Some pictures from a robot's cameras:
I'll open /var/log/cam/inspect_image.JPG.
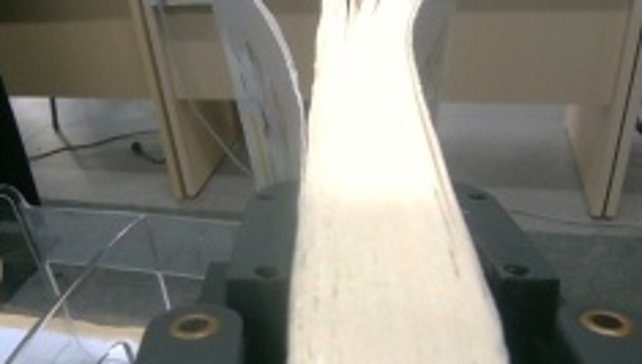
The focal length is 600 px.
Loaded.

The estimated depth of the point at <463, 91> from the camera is 1.44 metres.
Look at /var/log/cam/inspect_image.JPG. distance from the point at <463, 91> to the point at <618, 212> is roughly 0.55 metres
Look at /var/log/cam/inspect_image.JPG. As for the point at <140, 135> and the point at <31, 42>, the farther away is the point at <140, 135>.
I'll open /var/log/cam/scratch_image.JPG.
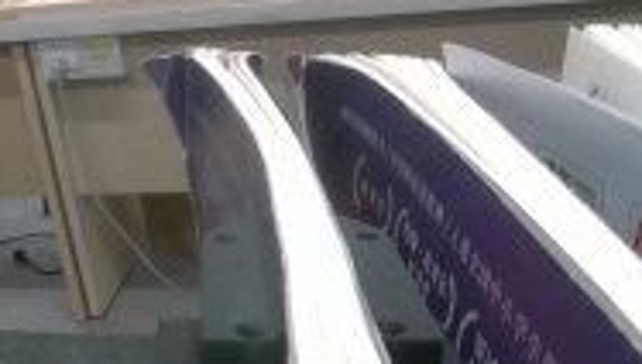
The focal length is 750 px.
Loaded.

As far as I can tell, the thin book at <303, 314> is 0.08 metres from the camera.
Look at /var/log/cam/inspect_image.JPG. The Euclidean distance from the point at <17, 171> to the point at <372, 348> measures 1.55 metres.
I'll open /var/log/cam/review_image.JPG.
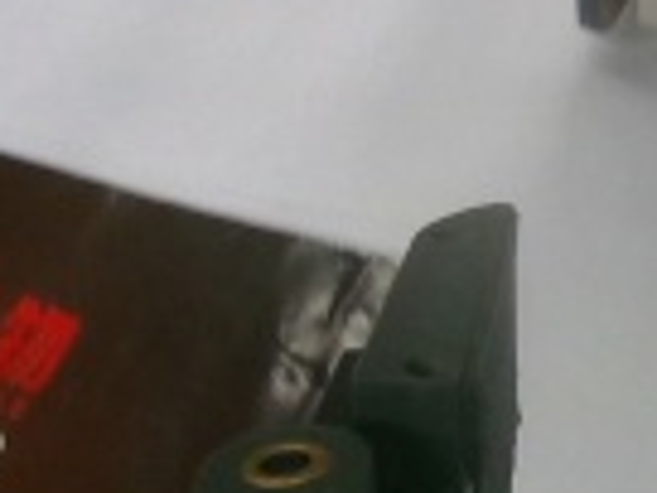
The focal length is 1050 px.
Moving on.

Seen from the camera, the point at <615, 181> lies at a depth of 0.20 metres.
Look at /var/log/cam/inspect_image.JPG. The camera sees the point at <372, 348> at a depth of 0.06 metres.
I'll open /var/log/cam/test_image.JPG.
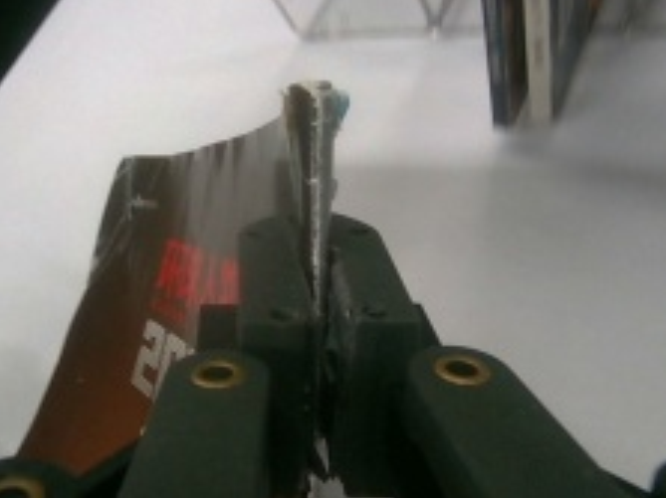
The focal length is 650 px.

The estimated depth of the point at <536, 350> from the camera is 0.21 metres.
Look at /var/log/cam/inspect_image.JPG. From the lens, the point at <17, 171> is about 1.42 metres away.
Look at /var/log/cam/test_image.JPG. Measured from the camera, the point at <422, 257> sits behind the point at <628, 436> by 0.05 metres.
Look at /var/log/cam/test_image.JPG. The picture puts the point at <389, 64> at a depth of 0.30 metres.
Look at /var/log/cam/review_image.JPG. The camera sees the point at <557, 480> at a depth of 0.18 metres.
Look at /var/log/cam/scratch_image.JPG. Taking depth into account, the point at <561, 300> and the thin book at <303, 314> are 0.03 metres apart.
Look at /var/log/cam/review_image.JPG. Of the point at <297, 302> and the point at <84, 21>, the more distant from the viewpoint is the point at <84, 21>.
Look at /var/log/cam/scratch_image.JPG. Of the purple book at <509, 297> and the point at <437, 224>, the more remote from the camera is the point at <437, 224>.
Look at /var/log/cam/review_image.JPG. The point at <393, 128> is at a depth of 0.23 metres.
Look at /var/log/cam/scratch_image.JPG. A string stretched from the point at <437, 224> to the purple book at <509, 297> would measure 0.04 metres.
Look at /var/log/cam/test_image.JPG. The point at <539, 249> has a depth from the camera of 0.22 metres.
